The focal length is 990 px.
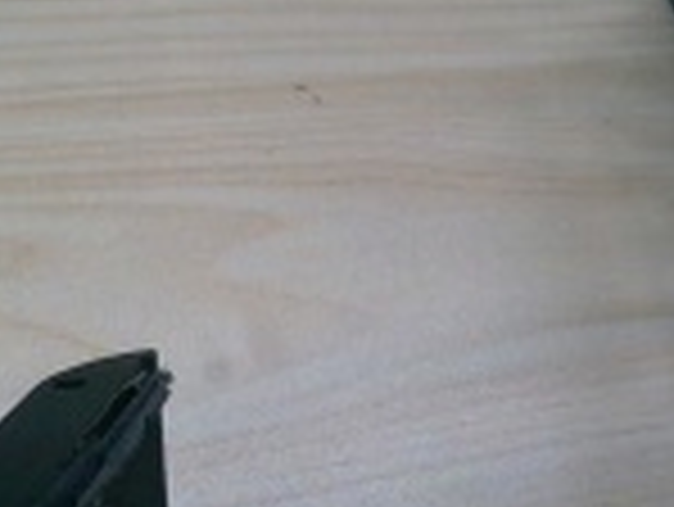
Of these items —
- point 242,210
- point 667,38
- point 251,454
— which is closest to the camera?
point 251,454

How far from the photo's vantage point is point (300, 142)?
197 mm

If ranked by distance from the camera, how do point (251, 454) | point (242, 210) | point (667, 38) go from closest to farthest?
point (251, 454) → point (242, 210) → point (667, 38)

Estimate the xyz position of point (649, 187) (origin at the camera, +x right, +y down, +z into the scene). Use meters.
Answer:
(0.063, -0.013, 0.196)

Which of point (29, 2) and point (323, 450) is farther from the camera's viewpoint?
point (29, 2)

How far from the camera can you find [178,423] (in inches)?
6.25

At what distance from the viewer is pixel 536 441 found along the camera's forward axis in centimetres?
16.0

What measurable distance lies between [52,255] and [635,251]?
0.107 meters

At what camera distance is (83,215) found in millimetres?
182

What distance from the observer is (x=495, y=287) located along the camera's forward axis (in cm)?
17.9

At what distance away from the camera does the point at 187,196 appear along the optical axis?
0.187 meters

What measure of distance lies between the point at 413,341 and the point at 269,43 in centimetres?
7.7

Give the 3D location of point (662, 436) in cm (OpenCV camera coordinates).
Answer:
(5.6, 3.1, 16.2)

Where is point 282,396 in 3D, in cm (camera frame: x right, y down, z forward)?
(-0.9, 2.4, 16.3)

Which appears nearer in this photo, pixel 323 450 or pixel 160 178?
pixel 323 450

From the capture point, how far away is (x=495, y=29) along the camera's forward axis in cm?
22.0

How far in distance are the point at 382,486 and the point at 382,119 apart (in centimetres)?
8.0

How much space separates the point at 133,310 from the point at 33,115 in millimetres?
49

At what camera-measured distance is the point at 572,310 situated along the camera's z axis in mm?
177

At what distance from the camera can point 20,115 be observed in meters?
0.196

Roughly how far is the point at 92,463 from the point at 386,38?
0.153 metres

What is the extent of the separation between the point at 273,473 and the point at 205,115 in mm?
78
